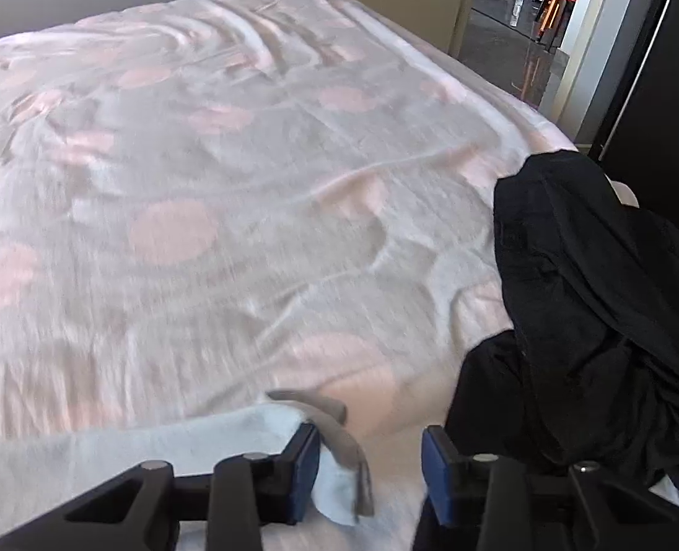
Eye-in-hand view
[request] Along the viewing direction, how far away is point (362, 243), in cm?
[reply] Estimated at 35cm.
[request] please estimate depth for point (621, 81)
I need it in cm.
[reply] 126cm.
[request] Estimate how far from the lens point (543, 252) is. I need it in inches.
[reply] It's roughly 13in from the lens.
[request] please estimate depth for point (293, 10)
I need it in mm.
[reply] Looks like 821mm.
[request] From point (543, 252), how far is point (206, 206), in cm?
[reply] Looks like 27cm.
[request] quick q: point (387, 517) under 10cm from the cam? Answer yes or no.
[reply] no
